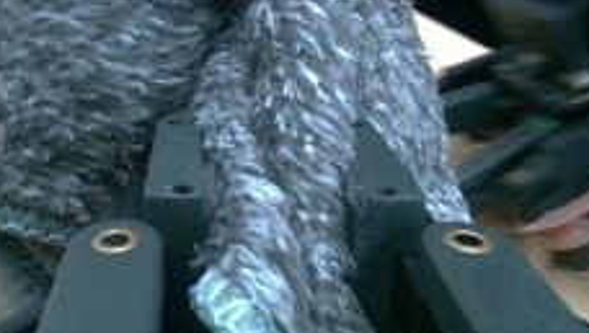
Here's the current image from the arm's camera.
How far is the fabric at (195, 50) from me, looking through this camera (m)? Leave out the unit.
0.117
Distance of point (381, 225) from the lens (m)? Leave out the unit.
0.085
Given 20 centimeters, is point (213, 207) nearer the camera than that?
Yes.
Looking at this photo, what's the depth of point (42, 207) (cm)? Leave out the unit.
11.5
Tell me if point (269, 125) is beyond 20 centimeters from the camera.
No.
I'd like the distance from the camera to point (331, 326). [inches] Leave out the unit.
3.3
